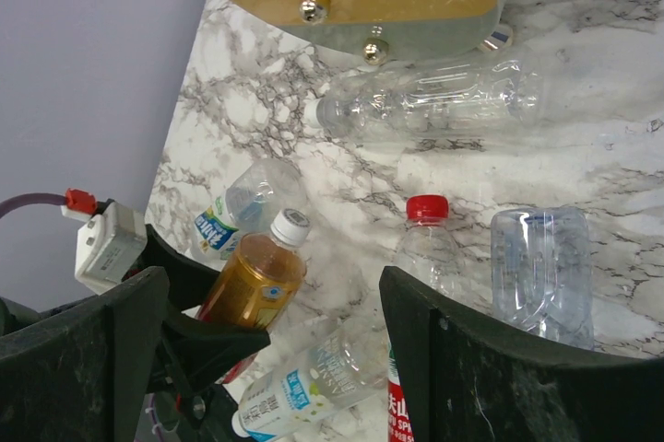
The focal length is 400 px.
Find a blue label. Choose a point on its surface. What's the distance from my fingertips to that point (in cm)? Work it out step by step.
Where the fingertips would meet: at (271, 273), depth ~ 14.9 cm
Blue label: at (296, 395), depth ~ 35.6 cm
Forward = object depth - fingertip depth = 35.6 - 14.9 = 20.7 cm
Right of the fingertips ~ 1.3 cm
Down from the fingertips ~ 13.5 cm
Straight-line distance = sqrt(forward**2 + right**2 + down**2) = sqrt(20.7**2 + 1.3**2 + 13.5**2) = 24.7 cm
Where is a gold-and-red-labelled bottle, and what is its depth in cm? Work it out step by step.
Location: (258, 283)
Edges: (234, 324), (299, 212)
Span in the image = sqrt((299 - 234)**2 + (324 - 212)**2) = 129 px
Physical span ~ 11.0 cm
Depth = focal length * physical span / span in the image = 400 * 11.0 / 129 = 34.1 cm
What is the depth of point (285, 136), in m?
0.497
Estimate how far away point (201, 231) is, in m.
0.488
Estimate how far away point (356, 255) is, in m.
0.402
